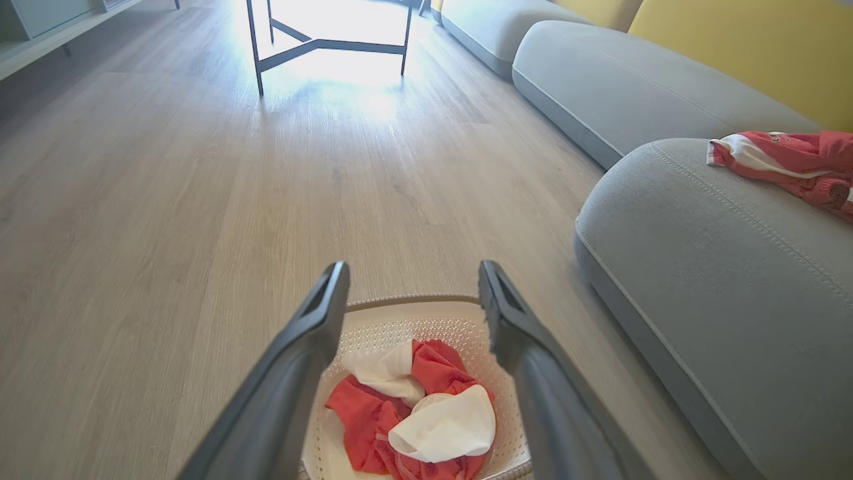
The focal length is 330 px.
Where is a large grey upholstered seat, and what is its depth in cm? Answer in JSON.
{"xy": [715, 259], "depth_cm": 45.0}
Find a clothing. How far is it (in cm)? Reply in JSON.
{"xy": [371, 412], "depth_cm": 43.9}
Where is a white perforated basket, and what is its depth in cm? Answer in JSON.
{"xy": [386, 321], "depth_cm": 46.6}
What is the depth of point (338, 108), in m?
1.207
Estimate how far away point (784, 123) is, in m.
0.823
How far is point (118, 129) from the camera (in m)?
0.897
